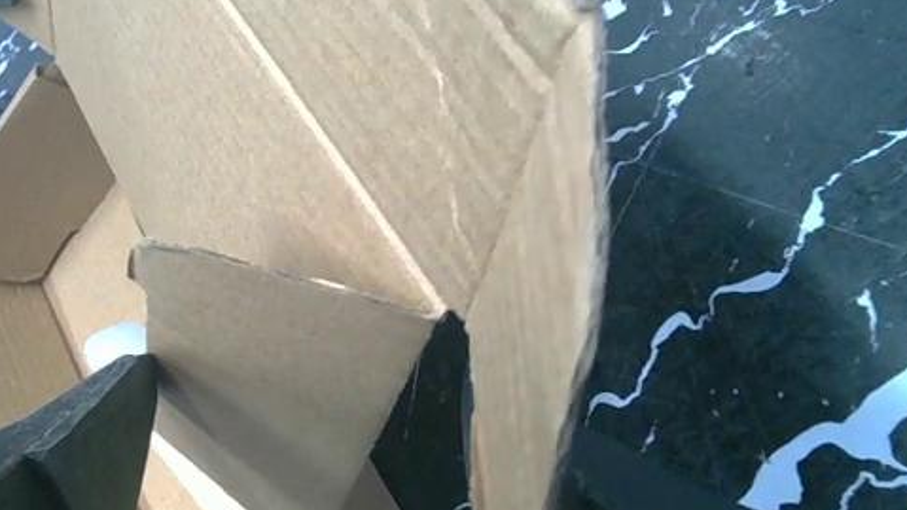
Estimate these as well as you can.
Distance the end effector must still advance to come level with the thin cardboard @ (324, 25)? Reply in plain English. The forward offset of the thin cardboard @ (324, 25) from the gripper's fingertips along the gripper's pointing direction is 1.6 cm.
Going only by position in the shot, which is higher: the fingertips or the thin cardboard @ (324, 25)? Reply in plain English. The thin cardboard @ (324, 25) is higher in the shot.
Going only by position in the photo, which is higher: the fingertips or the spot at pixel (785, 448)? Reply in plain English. The fingertips are higher in the photo.
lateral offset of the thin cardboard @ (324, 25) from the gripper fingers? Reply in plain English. The TCP must translate sideways to align with the thin cardboard @ (324, 25), by 0.5 cm to the right.
